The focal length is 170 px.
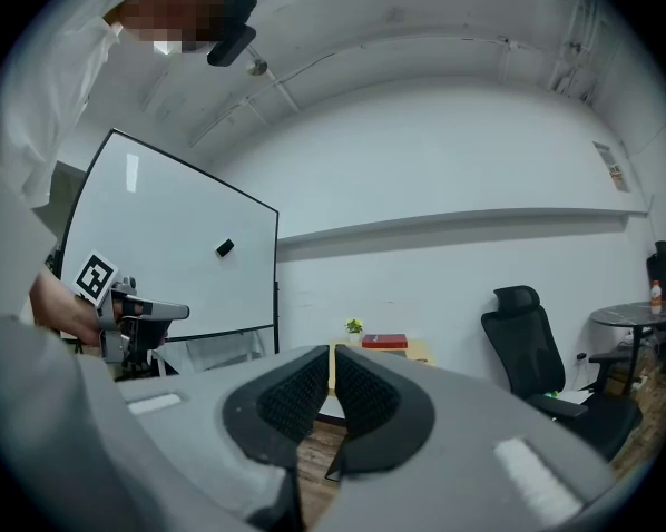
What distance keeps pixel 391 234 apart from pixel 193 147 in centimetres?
310.0

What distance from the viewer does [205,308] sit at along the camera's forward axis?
0.729m

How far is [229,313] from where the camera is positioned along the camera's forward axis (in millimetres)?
851

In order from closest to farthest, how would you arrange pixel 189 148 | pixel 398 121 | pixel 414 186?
pixel 414 186 → pixel 398 121 → pixel 189 148

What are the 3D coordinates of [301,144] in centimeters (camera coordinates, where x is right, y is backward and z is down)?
(-30.3, -139.9, -117.3)

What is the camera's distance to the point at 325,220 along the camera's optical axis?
113.1 cm

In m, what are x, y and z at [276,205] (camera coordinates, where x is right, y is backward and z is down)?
(-0.479, -1.352, -0.517)

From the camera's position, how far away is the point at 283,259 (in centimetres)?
140.8

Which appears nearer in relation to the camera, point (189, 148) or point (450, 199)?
point (450, 199)

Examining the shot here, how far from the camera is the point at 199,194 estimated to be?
74.5cm

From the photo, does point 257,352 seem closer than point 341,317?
No

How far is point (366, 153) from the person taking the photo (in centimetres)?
111.5

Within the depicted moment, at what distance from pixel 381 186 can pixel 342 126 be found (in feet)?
2.637

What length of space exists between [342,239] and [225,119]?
7.365 ft

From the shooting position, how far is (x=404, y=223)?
100.9cm

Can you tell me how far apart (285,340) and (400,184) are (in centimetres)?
142.2

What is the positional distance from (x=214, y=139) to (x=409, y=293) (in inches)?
121.37

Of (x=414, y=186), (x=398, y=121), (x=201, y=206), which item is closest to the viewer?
(x=201, y=206)

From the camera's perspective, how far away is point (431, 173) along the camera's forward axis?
2.996 ft

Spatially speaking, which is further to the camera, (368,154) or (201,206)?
(368,154)

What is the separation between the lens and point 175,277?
2.017ft

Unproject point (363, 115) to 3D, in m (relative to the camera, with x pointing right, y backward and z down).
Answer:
(0.280, -1.202, -1.353)

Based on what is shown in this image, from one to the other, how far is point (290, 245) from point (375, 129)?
1204mm
